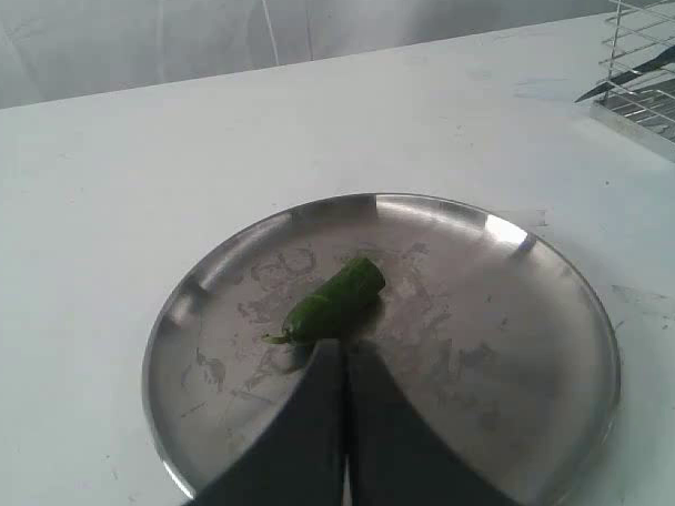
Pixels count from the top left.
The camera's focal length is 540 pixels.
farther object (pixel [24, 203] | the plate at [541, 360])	pixel [24, 203]
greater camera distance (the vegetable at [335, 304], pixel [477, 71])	pixel [477, 71]
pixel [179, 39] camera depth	27.8 inches
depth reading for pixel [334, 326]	12.5 inches
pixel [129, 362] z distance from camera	12.5 inches
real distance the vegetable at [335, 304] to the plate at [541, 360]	4.5 inches
